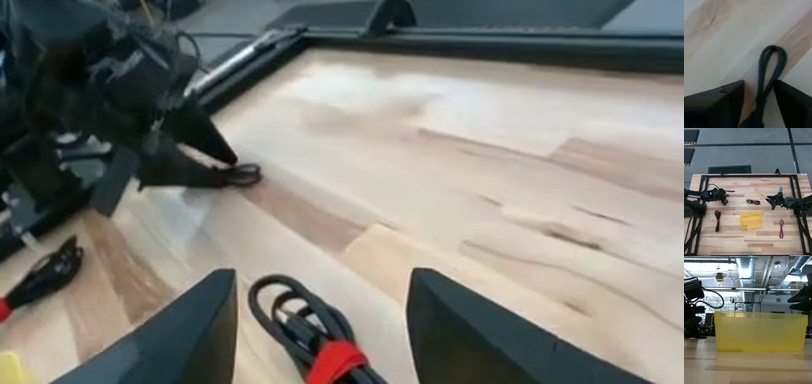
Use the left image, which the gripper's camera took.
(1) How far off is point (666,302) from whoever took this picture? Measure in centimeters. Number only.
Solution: 25.3
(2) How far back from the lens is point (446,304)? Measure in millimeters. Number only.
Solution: 90
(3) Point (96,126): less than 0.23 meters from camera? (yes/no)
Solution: No
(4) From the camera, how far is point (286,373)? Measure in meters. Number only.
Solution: 0.295
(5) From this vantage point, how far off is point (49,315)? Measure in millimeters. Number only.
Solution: 452
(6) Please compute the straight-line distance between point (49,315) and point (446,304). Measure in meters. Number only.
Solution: 0.461
